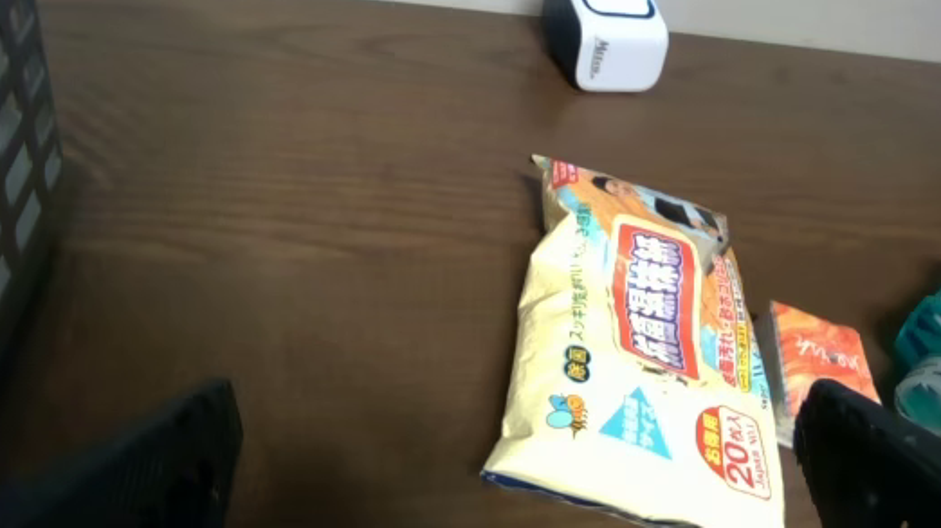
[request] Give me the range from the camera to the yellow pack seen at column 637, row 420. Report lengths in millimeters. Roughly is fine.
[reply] 237 millimeters
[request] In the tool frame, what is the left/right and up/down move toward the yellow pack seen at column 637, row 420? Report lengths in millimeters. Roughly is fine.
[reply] 51 millimeters right, then 111 millimeters down
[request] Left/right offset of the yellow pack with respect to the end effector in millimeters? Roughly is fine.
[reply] 51 millimeters right
